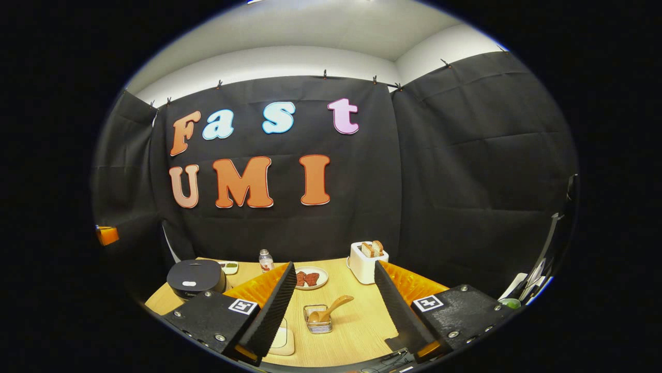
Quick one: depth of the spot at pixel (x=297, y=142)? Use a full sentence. The camera's distance to the spot at pixel (x=297, y=142) comes out to 849 millimeters.
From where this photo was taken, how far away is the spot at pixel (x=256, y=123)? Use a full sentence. The spot at pixel (x=256, y=123) lies at roughly 800 millimeters from the camera.
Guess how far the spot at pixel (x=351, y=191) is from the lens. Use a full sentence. Measured from the camera, the spot at pixel (x=351, y=191) is 930 millimeters away.
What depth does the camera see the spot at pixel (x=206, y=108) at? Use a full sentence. The spot at pixel (x=206, y=108) has a depth from the camera of 718 millimeters.
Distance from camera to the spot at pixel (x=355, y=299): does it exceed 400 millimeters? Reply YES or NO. YES
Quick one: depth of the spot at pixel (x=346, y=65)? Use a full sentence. Along the camera's viewing axis, the spot at pixel (x=346, y=65) is 1115 millimeters out.
